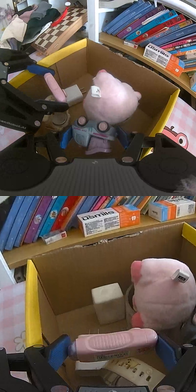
The camera is separated from the power strip @ <137, 371> by 130 millimeters.
Measured from the camera, the closer of the plush @ <164, 295> and the spot at <102, 294> is the plush @ <164, 295>.
The spot at <154, 338> sits 131 millimeters from the camera.
The spot at <122, 343> appears at a camera distance of 129 millimeters.
The depth of the box @ <74, 269> is 246 millimeters.
Looking through the camera, the spot at <47, 342> is about 184 millimeters away.
